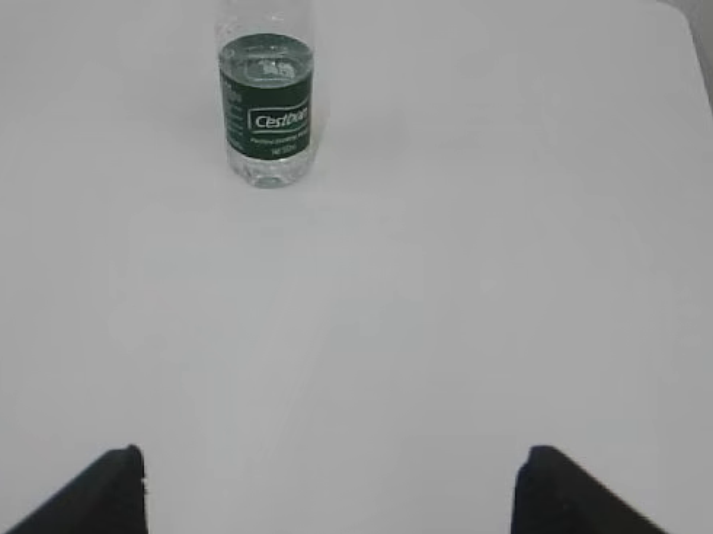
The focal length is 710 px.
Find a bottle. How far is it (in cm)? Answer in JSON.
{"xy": [264, 35], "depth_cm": 41.5}
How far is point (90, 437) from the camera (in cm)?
37.2
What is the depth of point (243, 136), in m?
0.460
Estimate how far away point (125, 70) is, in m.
0.568
